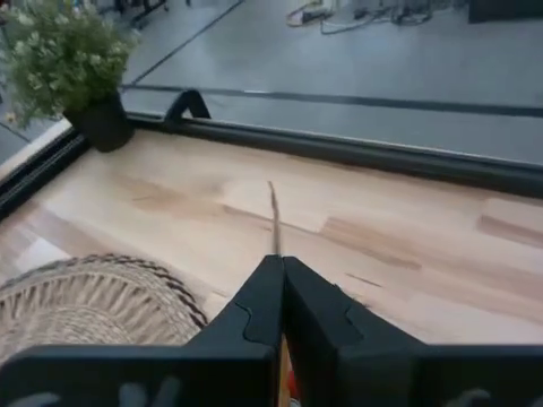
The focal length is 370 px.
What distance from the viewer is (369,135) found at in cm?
182.5

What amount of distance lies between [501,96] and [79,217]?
1920 millimetres

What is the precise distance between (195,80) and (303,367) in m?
3.049

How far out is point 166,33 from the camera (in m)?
3.926

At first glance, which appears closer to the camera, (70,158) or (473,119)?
(70,158)

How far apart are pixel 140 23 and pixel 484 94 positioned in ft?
12.973

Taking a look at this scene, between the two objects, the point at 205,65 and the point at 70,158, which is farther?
the point at 205,65

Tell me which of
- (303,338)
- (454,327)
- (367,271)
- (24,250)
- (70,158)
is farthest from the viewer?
(70,158)

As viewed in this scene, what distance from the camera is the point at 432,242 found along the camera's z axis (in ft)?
1.007

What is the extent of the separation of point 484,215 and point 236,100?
7.597ft

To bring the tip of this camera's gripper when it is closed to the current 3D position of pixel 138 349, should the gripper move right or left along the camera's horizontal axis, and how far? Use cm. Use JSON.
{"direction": "left", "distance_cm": 1.6}

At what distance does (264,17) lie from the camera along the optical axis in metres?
3.474

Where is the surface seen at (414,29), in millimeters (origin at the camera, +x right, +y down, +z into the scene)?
(934, -1141, 2484)

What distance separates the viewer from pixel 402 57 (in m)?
2.279

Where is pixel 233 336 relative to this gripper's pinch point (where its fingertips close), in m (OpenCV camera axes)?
(-0.009, 0.003, -0.049)

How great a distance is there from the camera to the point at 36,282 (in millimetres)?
380

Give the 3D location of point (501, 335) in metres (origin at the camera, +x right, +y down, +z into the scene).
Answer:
(0.147, 0.085, 0.246)

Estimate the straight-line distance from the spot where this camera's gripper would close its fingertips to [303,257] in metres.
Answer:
0.220

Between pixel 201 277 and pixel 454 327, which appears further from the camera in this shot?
pixel 201 277

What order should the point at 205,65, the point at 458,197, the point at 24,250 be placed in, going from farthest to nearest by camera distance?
1. the point at 205,65
2. the point at 24,250
3. the point at 458,197

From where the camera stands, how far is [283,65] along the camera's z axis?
2665mm

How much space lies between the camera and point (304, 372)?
79 millimetres

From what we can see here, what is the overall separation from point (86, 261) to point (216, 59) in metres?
3.012

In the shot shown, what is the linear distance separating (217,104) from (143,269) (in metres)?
2.289

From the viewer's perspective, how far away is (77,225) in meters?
0.443

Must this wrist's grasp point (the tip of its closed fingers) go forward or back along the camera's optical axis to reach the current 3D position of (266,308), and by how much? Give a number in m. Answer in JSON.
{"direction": "back", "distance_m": 0.038}

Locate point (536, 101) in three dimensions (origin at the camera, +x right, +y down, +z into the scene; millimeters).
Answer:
(1155, -448, 1687)
